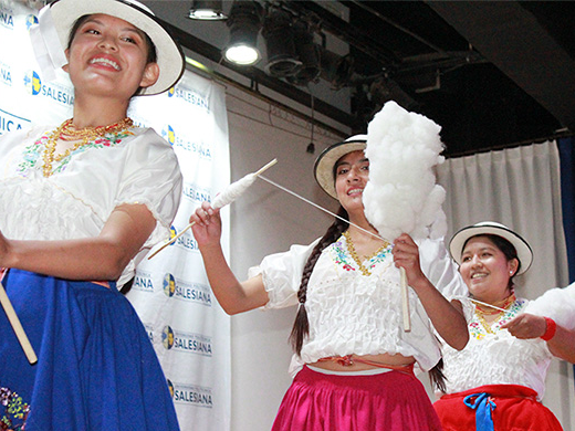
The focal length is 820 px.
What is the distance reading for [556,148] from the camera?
5850mm

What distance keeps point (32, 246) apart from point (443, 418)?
8.22 feet

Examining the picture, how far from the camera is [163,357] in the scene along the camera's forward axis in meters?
4.06

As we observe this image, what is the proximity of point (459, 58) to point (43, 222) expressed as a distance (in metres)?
4.25

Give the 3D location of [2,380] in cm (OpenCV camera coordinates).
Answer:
(-51, 29, 144)

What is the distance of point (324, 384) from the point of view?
243 centimetres

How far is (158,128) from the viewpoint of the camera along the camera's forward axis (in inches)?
169

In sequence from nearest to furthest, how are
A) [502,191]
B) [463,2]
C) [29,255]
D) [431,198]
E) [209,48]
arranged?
[29,255] < [431,198] < [463,2] < [209,48] < [502,191]

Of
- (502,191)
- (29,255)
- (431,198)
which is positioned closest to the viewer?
(29,255)

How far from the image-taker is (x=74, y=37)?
2.01 meters

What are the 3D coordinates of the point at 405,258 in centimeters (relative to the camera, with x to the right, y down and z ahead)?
(33, 12, 233)

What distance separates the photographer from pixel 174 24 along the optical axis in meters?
4.77

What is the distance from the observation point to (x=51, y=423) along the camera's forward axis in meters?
1.41

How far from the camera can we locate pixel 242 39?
4.50 metres

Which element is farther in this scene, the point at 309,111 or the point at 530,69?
the point at 309,111

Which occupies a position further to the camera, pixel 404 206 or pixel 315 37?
pixel 315 37

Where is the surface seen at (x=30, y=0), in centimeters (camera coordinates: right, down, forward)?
(-118, -98, 373)

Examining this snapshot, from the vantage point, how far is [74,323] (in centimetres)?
154

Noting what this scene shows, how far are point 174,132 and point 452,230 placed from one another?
257cm

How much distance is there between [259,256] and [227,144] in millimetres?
840

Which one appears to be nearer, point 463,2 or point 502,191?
point 463,2

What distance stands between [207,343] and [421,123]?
241 cm

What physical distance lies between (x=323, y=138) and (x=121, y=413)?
4791 mm
